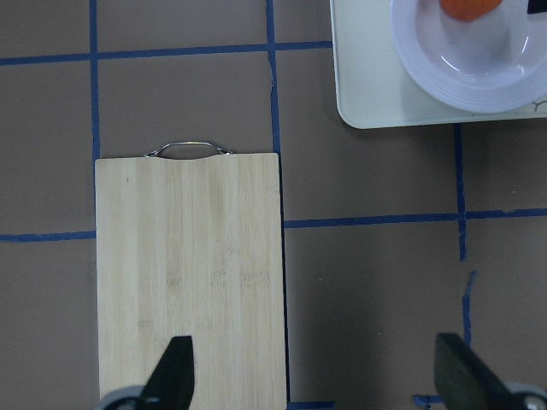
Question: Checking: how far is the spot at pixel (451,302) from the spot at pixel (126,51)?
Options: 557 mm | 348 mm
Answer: 557 mm

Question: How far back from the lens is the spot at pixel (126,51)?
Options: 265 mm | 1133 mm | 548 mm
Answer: 548 mm

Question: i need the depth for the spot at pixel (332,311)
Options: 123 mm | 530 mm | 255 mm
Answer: 530 mm

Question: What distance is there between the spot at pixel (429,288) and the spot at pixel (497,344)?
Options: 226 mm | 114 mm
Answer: 114 mm

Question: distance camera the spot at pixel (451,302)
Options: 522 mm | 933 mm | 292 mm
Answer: 522 mm

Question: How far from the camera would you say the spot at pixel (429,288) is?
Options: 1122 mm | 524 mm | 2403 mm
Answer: 524 mm

